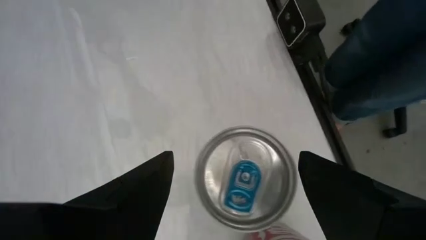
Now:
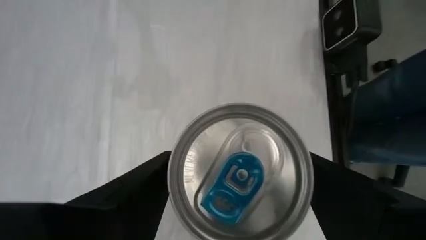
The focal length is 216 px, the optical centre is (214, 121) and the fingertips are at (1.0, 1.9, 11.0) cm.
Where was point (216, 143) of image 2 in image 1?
[222, 160]
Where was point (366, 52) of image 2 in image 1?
[320, 39]
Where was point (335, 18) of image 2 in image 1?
[287, 18]
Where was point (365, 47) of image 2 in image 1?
[318, 35]
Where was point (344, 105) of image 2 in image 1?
[318, 86]
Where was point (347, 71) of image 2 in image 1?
[311, 58]
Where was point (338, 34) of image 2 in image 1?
[293, 31]
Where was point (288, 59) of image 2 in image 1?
[260, 63]
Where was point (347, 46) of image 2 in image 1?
[304, 38]
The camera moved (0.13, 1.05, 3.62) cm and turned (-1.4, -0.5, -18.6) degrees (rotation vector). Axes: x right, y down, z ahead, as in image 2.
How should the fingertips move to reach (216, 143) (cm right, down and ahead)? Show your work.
Match in image 1: (222, 160)
Lens distortion: small
Corrected for the turn = (222, 160) rotated by (1.4, 0.5, 18.6) degrees = (212, 155)
Shift in y = 155 − 143 = 12 px
Pixels from centre = 155 − 121 = 34 px
Depth = (focal length × move down − pixels from centre × move ahead) ÷ shift = (216 × 1.05 − 34 × 3.62) ÷ 12 = (226.8 − 123.08) ÷ 12 = 103.72 ÷ 12 = 8.6 cm
Right of the camera = (x − centre x) × depth ÷ focal length = (216 − 214) × 8.6 ÷ 216 = 0.1 cm
Down from the camera = (y − centre y) × depth ÷ focal length = (143 − 121) × 8.6 ÷ 216 = 0.9 cm
Offset = (right, down, depth) − fingertips = (0.1, 0.9, 8.6) − (1.0, 1.9, 11.0) = (-0.9, -1.0, -2.4) cm
Would the fingertips close on that exact spot? maybe
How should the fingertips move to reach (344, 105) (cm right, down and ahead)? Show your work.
Match in image 1: (318, 86)
Lens distortion: small, but the point shifts too little to triangulate reliably
Estimated depth ≈ 22.2 cm
Right of the camera ≈ 13.5 cm
Down from the camera ≈ -1.8 cm
Offset = (right, down, depth) − fingertips = (13.5, -1.8, 22.2) − (1.0, 1.9, 11.0) = (12.5, -3.7, 11.2) cm
Would the fingertips close on that exact spot? no
